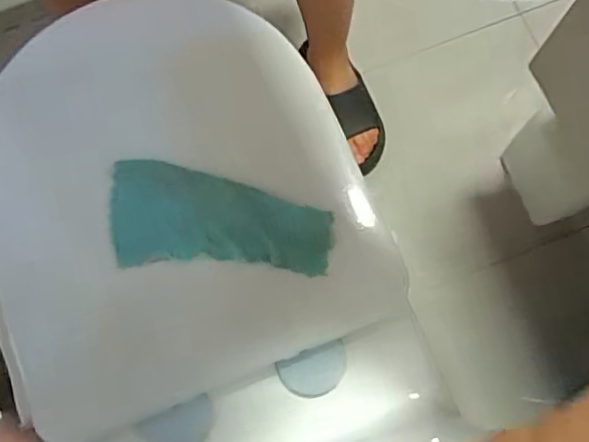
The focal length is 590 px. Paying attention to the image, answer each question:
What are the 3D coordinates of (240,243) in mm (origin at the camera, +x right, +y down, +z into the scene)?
(-49, 21, 536)

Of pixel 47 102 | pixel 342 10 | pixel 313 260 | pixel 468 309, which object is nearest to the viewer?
pixel 313 260

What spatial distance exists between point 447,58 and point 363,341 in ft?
2.222

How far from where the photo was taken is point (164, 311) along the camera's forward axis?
0.583 m

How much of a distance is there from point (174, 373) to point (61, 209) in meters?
0.192

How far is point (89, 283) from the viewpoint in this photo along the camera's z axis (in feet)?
1.876

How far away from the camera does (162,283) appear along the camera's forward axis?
586 mm

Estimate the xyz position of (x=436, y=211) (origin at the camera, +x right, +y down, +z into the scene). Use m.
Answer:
(0.262, -0.017, 1.083)

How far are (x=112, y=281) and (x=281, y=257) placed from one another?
176mm

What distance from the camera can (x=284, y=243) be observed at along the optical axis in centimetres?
53.3

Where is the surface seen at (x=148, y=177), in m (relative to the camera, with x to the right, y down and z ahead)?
(-0.140, -0.042, 0.561)

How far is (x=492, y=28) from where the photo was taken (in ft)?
3.477

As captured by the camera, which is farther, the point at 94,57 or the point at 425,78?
the point at 425,78

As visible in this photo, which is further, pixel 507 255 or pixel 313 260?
pixel 507 255

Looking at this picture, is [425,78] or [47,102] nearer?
[47,102]

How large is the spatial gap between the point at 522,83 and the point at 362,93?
0.986 ft

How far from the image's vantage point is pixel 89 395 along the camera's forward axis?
0.551 meters

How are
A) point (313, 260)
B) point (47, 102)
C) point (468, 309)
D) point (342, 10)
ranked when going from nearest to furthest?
point (313, 260) < point (47, 102) < point (342, 10) < point (468, 309)

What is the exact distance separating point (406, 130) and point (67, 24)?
2.256 ft

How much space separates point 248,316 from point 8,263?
0.229 m

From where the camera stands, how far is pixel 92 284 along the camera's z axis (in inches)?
22.55

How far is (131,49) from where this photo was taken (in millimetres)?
592

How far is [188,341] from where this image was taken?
0.577 m
